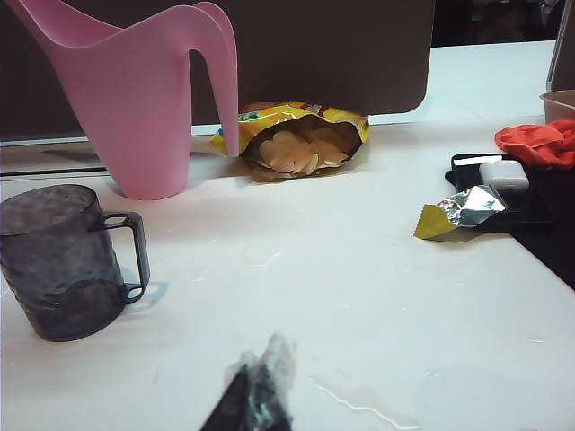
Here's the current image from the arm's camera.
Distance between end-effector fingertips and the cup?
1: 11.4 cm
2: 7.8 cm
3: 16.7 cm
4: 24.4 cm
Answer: 4
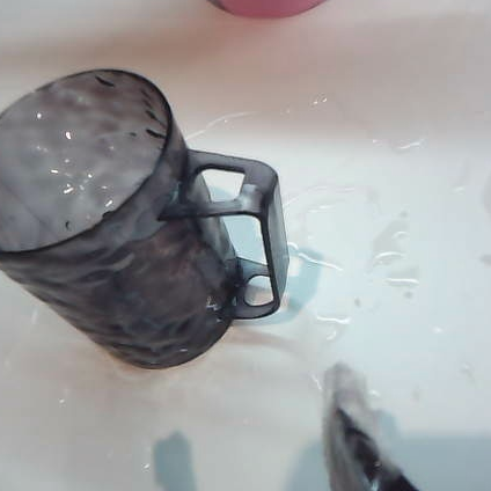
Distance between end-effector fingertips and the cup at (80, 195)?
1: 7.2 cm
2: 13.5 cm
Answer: 2
